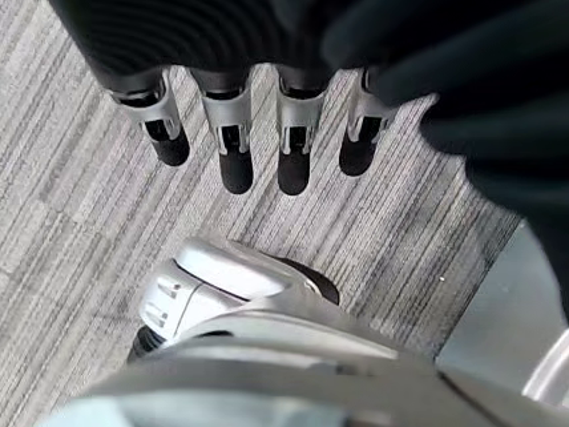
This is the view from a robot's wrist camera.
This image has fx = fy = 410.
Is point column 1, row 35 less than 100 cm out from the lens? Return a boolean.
true
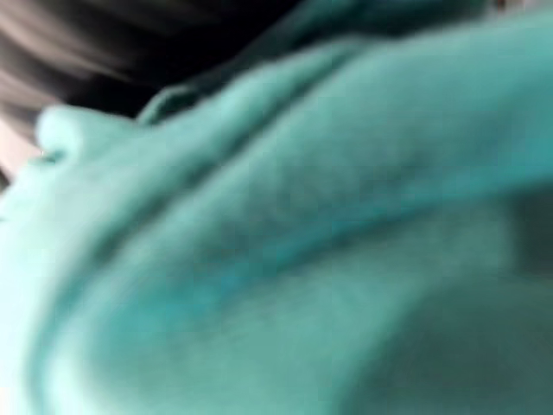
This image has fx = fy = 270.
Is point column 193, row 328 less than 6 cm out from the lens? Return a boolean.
true
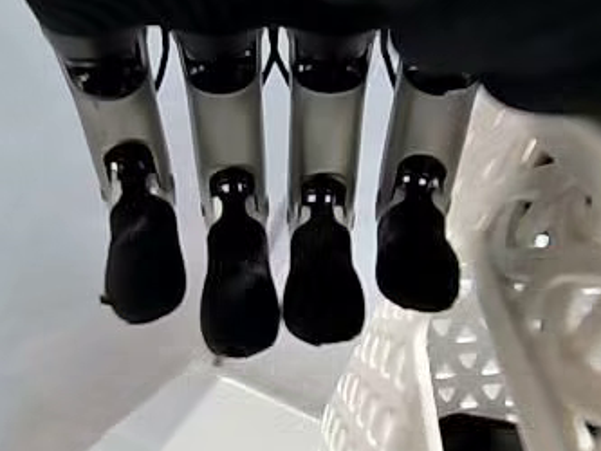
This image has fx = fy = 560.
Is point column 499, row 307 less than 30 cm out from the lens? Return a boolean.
true
